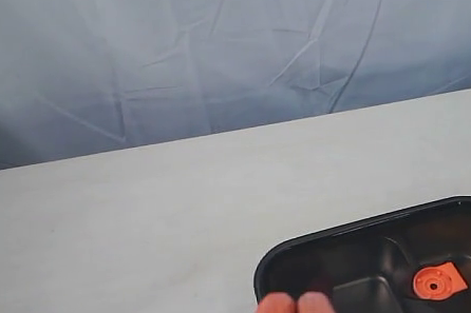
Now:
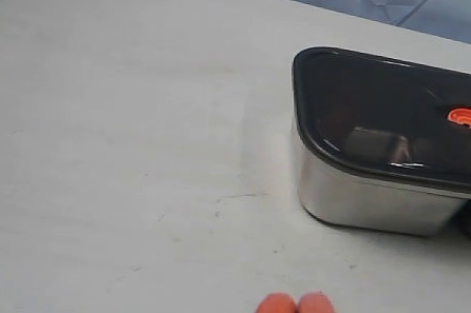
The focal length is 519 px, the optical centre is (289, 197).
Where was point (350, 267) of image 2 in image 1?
out of view
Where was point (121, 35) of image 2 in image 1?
[89, 273]
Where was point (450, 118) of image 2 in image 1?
[416, 288]
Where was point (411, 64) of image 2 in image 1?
[360, 225]
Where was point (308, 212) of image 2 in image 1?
out of view
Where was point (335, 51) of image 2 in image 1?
[287, 244]
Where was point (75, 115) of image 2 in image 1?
out of view
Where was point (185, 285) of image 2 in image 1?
out of view
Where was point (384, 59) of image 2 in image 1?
[336, 228]
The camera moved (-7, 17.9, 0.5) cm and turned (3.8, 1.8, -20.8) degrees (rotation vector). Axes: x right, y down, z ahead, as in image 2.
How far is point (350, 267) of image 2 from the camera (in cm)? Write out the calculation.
Same point in image 1: out of view, so can't triangulate
Depth by eye ~ 33.9 cm
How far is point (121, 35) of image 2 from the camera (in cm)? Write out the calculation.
Same point in image 1: (89, 273)
Lens distortion: small
Without the rotation = (89, 273) rotated by (-3.8, -1.8, 20.8) degrees = (48, 228)
Shift in y = 228 - 35 = 193 px
Pixels from centre = 228 - 197 = 31 px
Depth = (focal length * move down - pixels from centre * move ahead) / shift = (519 * 17.9 - 31 * 0.5) / 193 = (9290.1 - 15.5) / 193 = 9274.6 / 193 = 48.1 cm
